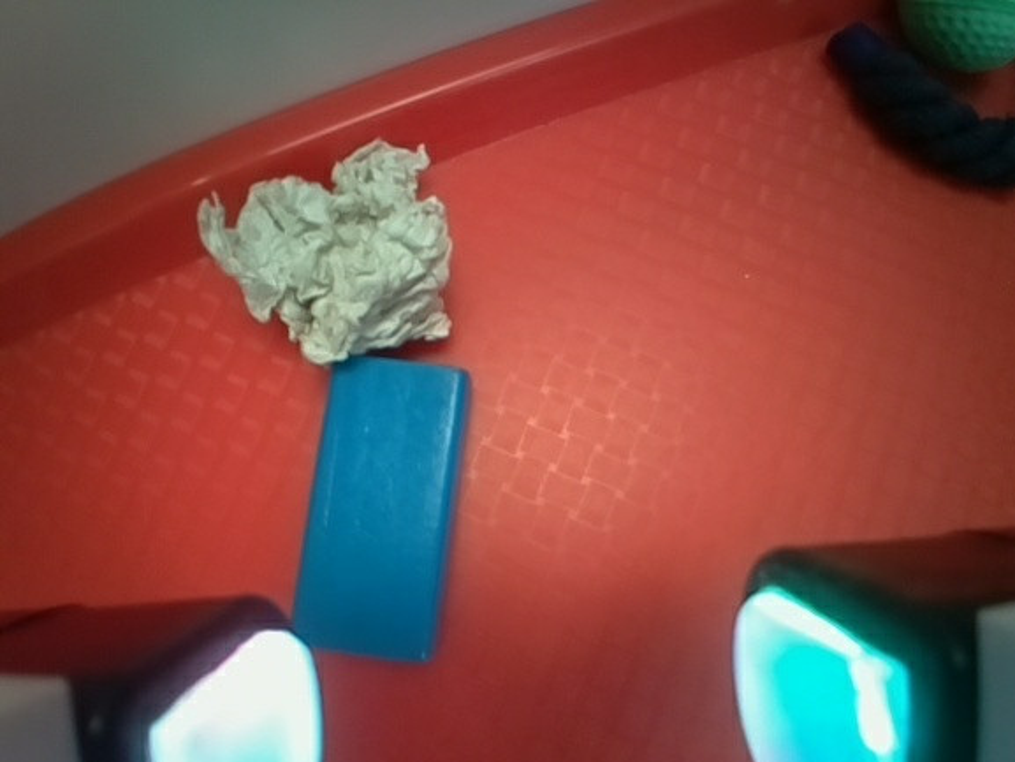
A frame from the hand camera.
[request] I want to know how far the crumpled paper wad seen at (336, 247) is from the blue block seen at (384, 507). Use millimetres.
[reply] 54 mm
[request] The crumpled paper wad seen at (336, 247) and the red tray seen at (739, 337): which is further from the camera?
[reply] the red tray
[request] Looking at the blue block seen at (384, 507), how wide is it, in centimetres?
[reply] 3 cm
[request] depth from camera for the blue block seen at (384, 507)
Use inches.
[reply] 5 in
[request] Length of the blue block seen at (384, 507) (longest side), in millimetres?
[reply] 61 mm
